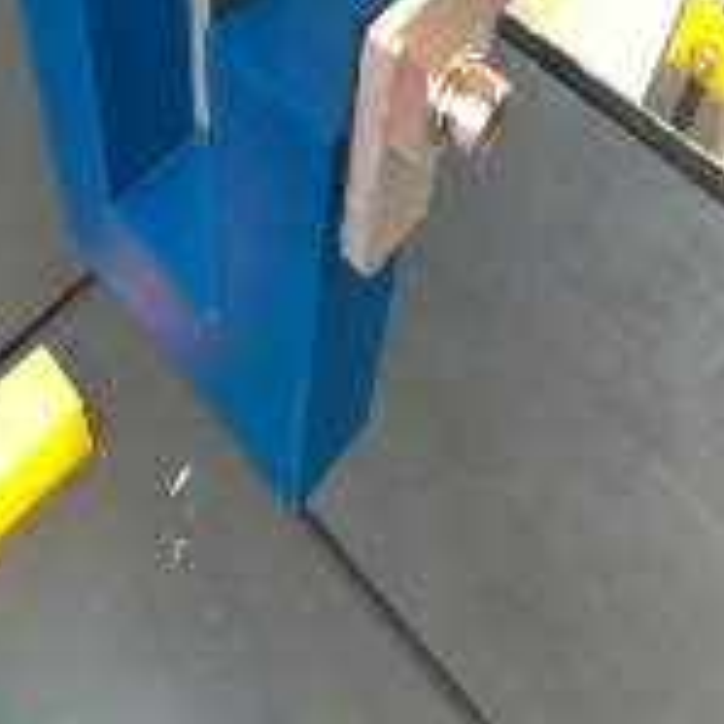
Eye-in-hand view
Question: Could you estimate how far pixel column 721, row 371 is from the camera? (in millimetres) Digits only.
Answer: 330

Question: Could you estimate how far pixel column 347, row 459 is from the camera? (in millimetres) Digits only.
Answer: 393

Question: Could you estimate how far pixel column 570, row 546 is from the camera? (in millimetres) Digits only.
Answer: 353

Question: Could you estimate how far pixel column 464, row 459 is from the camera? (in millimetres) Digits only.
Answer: 370

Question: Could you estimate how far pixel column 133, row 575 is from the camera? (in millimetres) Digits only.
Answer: 383

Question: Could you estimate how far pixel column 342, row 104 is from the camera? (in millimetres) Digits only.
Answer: 131

